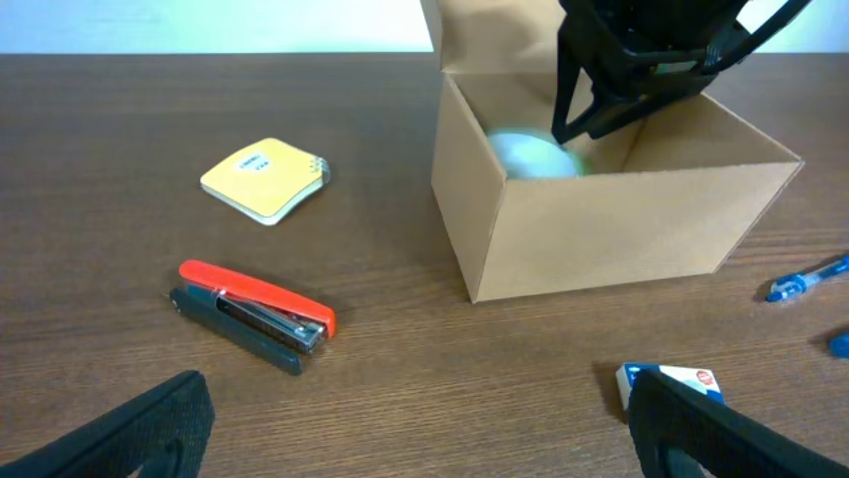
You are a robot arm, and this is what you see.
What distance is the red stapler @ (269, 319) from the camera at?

The red stapler @ (269, 319) sits about 24.8 cm away.

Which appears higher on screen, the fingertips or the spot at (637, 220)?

In the frame, the spot at (637, 220) appears higher than the fingertips.

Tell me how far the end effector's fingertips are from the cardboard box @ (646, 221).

I'd put it at 21.6 cm.

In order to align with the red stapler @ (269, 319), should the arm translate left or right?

From what I can see, left.

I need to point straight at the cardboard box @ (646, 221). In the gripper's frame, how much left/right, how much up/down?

Aligning the claw with the cardboard box @ (646, 221) in the gripper frame takes 13.4 cm to the right and 3.1 cm down.

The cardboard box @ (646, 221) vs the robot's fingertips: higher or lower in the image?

The cardboard box @ (646, 221) is higher in the image.

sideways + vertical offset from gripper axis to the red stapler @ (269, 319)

To center the red stapler @ (269, 319) on the tool axis, the gripper moves 8.9 cm to the left and 7.8 cm down.

